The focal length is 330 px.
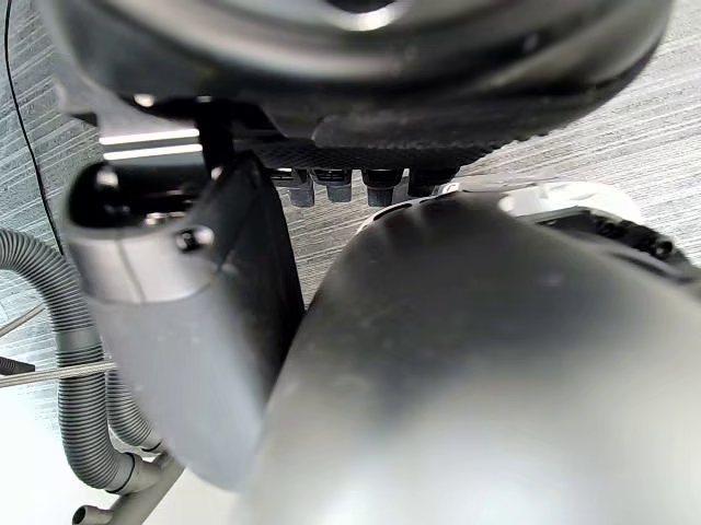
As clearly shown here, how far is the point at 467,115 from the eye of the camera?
0.051 metres

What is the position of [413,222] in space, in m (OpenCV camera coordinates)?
(0.015, -0.012, 0.091)

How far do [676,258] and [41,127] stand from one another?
1.138m

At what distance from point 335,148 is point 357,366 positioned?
0.160 ft

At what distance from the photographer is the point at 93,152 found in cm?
76.4

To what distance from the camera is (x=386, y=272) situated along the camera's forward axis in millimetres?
74

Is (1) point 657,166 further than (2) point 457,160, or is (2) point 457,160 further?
(1) point 657,166

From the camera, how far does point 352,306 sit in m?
0.069

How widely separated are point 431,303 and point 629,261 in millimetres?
42

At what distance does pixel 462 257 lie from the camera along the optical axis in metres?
0.070

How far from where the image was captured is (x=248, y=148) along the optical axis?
2.78 inches

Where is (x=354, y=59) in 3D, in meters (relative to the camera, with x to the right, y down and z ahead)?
(0.000, -0.027, 0.043)

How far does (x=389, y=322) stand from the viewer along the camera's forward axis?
2.41 inches

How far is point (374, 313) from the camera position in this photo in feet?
0.212

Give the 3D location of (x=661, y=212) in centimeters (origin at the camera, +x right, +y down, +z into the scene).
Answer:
(55.4, -9.9, 59.7)

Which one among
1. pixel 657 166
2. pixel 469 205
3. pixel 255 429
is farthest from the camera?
pixel 657 166

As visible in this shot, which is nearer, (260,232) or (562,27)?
(562,27)

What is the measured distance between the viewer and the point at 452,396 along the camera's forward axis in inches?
1.91

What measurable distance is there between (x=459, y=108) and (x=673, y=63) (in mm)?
766

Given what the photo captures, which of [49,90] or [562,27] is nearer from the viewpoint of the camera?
[562,27]

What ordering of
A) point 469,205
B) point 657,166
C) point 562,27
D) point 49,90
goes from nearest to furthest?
point 562,27
point 469,205
point 657,166
point 49,90

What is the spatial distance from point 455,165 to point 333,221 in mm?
628
